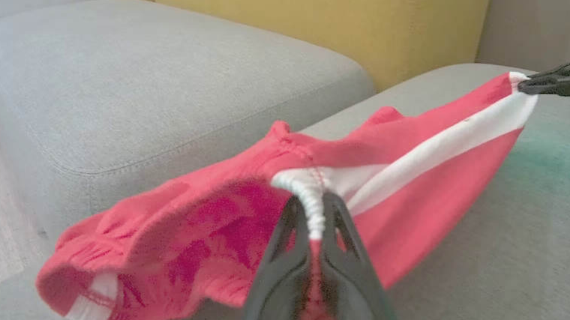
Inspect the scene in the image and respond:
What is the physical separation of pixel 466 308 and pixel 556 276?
6.6 centimetres

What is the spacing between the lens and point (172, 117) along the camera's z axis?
501mm

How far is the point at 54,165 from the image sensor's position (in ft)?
1.53

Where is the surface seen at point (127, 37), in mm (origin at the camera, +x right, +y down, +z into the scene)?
(-312, -243, 764)

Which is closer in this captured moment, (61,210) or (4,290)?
(4,290)

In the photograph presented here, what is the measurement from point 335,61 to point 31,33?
71.0 cm

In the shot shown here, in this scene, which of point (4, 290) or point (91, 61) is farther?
point (91, 61)

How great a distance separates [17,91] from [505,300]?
74.9 cm

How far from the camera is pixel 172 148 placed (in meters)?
0.47

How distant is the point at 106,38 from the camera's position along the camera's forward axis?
2.537 ft

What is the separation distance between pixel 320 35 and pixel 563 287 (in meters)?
0.71

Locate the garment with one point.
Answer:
(253, 228)

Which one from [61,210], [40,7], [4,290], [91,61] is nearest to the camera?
[4,290]

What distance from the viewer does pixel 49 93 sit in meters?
0.59

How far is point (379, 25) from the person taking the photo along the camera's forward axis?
0.70m

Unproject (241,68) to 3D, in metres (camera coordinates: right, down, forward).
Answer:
(-0.069, -0.149, 0.616)

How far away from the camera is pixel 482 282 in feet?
0.67

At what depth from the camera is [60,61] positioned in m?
0.68
